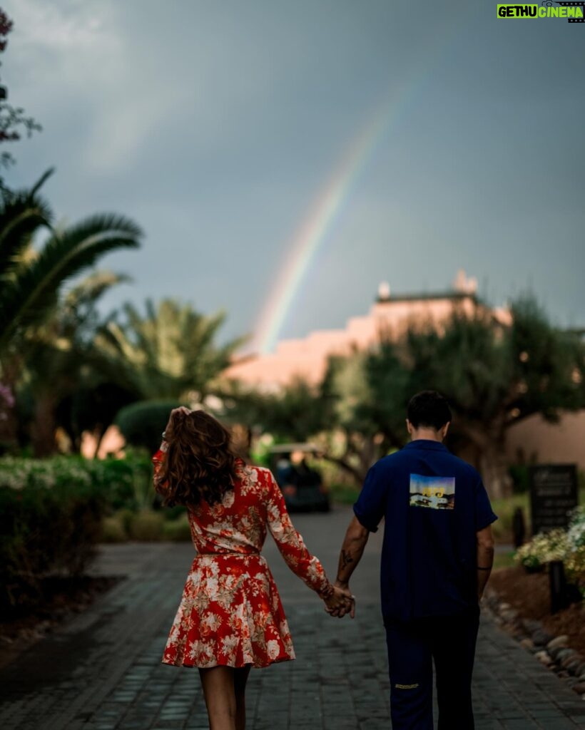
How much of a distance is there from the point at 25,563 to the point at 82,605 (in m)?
2.21

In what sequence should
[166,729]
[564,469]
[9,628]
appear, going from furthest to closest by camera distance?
[564,469]
[9,628]
[166,729]

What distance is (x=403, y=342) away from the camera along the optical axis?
106ft

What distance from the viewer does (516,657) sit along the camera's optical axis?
7988 millimetres

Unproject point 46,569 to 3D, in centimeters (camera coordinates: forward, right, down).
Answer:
(1060, -244, 203)

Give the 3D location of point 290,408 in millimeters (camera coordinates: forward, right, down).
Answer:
(43062, -101, 1768)

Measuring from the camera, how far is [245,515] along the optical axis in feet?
14.6

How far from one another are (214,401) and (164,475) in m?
42.6

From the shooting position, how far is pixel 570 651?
756 cm

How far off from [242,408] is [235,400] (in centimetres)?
57

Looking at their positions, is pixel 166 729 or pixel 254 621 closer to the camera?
pixel 254 621

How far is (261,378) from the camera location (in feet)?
164

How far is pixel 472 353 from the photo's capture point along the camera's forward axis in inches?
1190

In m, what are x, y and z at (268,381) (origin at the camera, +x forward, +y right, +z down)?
(51.28, -1.15, 0.77)

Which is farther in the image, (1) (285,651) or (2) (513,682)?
(2) (513,682)

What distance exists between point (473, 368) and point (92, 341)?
13528 mm

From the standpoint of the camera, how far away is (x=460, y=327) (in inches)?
1218

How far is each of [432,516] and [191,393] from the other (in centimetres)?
3902

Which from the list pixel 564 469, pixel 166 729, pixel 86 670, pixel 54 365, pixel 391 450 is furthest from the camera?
pixel 391 450

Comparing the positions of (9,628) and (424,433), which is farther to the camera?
(9,628)

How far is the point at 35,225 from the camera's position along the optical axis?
12523 mm

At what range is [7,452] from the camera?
22297 mm

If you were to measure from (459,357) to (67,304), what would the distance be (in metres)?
11.8
